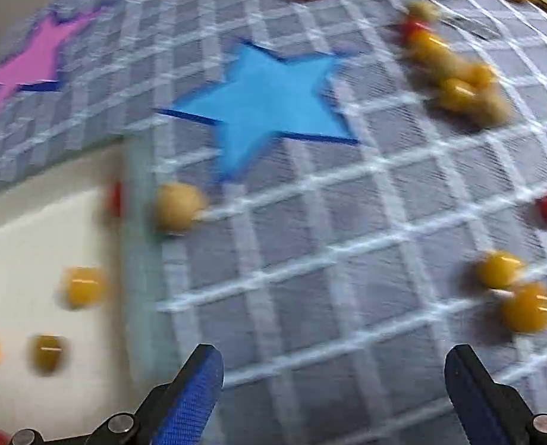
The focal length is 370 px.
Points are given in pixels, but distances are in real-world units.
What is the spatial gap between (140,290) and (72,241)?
3.60 inches

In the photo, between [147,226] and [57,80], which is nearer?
[147,226]

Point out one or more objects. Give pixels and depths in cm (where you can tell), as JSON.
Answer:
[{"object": "blue-grey checked tablecloth", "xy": [330, 263], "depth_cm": 17.6}, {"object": "white tray", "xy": [15, 233]}]

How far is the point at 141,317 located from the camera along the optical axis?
0.477ft

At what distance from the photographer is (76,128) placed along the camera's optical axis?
25.6 cm

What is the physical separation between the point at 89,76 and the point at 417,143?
0.916 ft

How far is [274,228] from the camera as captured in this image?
7.45 inches

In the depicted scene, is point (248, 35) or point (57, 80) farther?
point (57, 80)

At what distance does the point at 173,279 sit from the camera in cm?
18.7

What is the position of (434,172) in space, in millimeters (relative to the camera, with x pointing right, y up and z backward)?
(88, 29, -188)

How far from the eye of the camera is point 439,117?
20.3 centimetres

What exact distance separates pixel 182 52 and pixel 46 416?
0.274 metres

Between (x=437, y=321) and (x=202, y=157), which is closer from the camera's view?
(x=437, y=321)

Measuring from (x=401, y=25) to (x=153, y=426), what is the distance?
0.295m

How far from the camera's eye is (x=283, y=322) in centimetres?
16.8

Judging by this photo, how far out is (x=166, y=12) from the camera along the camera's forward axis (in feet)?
1.011

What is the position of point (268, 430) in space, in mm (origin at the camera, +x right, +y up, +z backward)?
(-5, -93, -148)

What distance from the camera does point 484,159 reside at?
0.187 meters
